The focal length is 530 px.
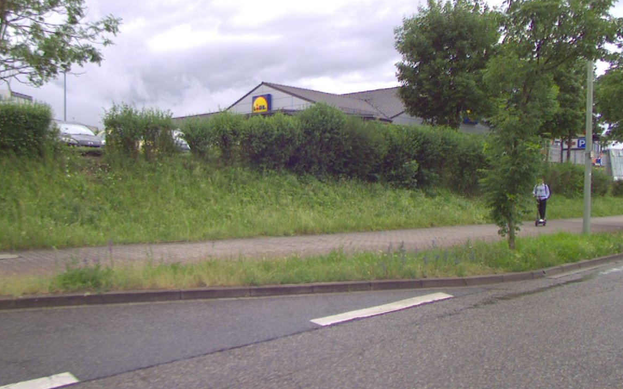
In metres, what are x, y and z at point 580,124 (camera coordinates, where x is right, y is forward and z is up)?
(22.35, 46.84, 5.65)

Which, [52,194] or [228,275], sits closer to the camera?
[228,275]

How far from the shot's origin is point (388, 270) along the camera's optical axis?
9089 millimetres

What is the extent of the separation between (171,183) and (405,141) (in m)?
12.2

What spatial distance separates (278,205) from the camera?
17.7 m

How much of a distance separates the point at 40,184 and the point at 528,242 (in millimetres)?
12201

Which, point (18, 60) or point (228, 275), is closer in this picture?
point (228, 275)

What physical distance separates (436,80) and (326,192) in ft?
51.9

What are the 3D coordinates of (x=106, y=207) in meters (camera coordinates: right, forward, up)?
(-5.37, 13.64, -0.33)

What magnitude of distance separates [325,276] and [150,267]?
2665 millimetres

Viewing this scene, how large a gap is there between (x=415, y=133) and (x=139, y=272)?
65.1 feet

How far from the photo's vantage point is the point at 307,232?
1542 centimetres

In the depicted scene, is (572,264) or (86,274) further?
(572,264)

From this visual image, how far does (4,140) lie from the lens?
13.6m

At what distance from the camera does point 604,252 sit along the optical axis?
45.5ft

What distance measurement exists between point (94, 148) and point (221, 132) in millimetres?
4231

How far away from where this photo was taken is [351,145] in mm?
22009

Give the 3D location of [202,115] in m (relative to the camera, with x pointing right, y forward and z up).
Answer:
(-3.76, 18.14, 2.64)

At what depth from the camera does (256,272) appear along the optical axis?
809 centimetres

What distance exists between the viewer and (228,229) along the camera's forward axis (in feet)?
46.4

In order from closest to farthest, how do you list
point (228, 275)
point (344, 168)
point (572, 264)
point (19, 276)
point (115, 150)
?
point (19, 276)
point (228, 275)
point (572, 264)
point (115, 150)
point (344, 168)

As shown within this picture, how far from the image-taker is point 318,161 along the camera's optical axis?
71.4 feet

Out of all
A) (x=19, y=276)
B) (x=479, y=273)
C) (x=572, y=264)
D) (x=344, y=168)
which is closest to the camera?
(x=19, y=276)
